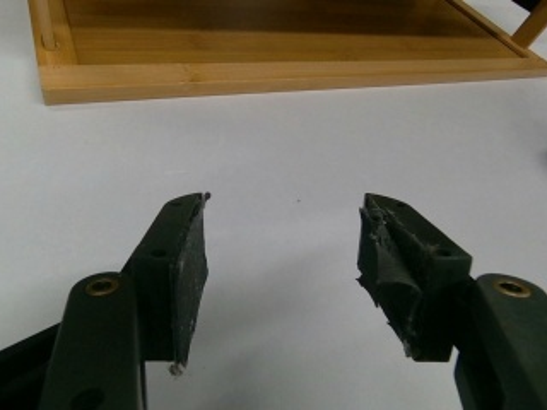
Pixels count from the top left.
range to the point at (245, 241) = 16 cm
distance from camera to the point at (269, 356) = 14 cm
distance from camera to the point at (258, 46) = 26 cm
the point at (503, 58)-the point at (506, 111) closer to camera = the point at (506, 111)
